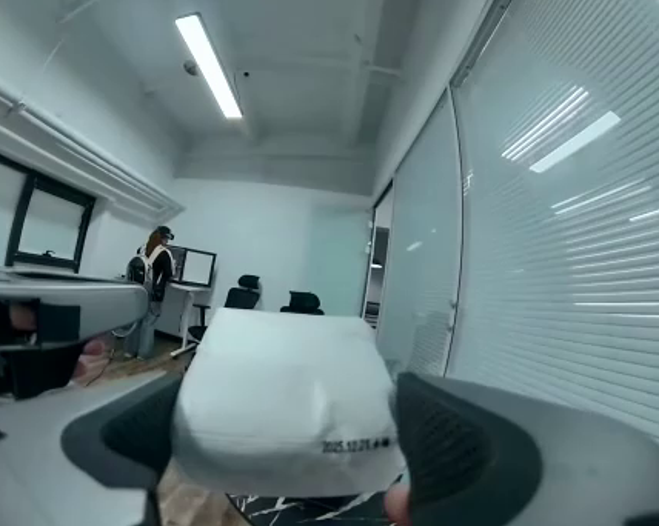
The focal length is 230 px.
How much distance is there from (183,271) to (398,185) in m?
2.680

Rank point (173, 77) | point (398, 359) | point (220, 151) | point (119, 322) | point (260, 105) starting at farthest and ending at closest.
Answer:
point (220, 151) > point (260, 105) > point (173, 77) > point (398, 359) > point (119, 322)

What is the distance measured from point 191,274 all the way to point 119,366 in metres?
1.403

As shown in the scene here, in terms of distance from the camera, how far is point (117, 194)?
2126 millimetres

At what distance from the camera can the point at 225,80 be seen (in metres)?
1.620

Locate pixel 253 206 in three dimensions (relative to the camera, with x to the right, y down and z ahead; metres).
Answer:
(-1.089, -0.825, 3.165)

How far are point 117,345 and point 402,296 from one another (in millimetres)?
3248

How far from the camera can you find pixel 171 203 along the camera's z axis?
2.865 metres

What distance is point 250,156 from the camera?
3296 millimetres

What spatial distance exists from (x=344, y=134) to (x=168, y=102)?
2677mm

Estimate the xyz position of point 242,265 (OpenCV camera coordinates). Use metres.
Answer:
(-1.200, 0.034, 3.045)

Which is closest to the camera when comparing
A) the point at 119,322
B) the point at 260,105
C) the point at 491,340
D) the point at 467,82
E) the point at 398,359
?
the point at 119,322

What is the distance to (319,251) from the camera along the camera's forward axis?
3122 millimetres

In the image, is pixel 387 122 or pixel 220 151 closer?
pixel 387 122

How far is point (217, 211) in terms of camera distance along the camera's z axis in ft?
10.270

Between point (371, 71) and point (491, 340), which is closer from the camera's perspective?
point (491, 340)

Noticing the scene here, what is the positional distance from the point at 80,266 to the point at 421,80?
419.4cm

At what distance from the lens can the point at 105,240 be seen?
6.900 ft

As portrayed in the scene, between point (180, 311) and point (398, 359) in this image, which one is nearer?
point (398, 359)

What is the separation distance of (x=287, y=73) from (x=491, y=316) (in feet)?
10.029

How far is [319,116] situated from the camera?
3066 millimetres

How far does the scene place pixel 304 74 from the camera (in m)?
2.310

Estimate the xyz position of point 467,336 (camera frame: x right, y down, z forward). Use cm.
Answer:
(56.5, 29.2, 87.8)
